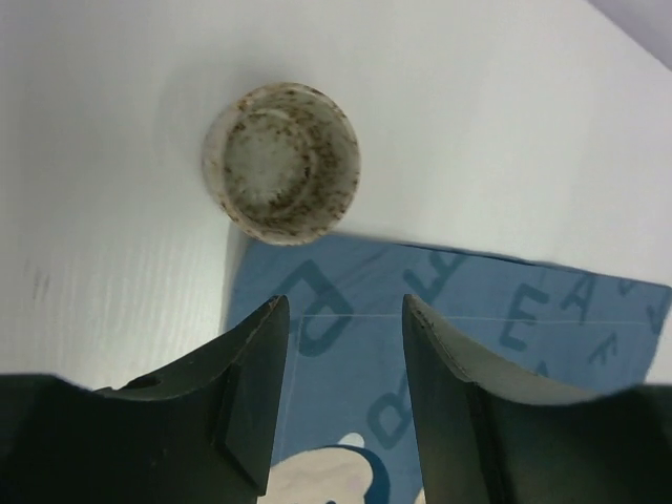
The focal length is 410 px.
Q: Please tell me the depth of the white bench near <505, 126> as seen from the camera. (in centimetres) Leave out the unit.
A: 30.4
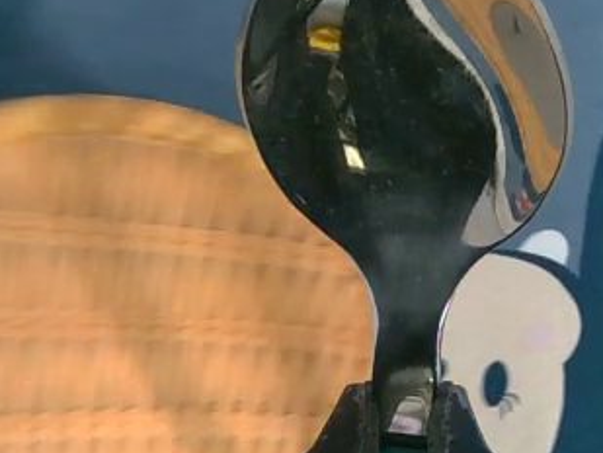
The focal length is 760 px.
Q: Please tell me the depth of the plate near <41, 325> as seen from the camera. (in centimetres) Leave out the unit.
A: 20.7
